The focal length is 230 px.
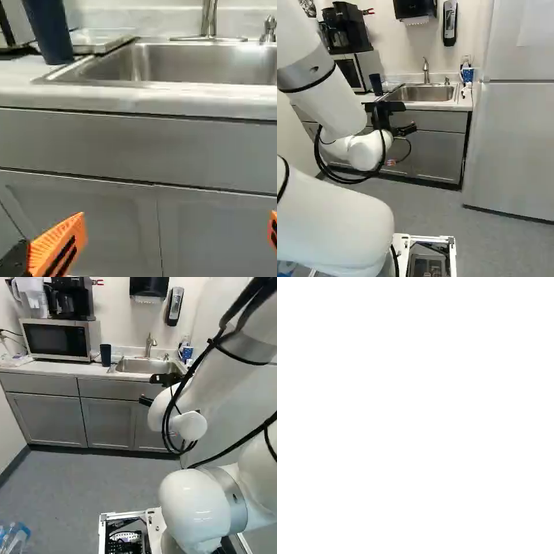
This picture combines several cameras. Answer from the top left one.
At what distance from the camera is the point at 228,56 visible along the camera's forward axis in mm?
744

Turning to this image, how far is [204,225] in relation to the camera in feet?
1.726

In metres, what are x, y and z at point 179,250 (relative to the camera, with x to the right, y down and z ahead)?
(0.112, 0.310, 0.599)

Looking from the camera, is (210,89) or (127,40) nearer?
(210,89)

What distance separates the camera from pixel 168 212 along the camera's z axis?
0.532 m

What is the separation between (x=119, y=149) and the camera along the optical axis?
1.544 ft

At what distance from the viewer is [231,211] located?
1.573ft

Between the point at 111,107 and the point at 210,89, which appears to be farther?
the point at 111,107

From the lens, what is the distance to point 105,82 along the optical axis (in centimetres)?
46.8

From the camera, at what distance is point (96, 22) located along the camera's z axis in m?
0.961

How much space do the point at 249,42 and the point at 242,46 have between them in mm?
29

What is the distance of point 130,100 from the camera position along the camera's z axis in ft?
1.354

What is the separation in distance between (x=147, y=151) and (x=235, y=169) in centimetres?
17.6

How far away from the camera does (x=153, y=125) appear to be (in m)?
0.422

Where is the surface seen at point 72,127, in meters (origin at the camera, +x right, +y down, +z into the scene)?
(-0.124, -0.018, 0.474)

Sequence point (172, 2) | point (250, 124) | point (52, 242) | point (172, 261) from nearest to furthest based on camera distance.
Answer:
point (52, 242) < point (250, 124) < point (172, 261) < point (172, 2)

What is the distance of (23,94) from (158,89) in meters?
0.251

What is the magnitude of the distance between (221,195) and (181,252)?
247 mm

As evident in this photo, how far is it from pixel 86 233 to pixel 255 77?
0.719m

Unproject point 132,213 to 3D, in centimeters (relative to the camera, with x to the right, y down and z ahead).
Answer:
(-1.4, 18.8, 56.8)

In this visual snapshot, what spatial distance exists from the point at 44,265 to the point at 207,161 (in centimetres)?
35.4

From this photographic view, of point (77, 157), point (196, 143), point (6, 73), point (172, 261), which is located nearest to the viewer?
point (196, 143)

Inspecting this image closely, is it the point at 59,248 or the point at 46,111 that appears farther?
the point at 46,111
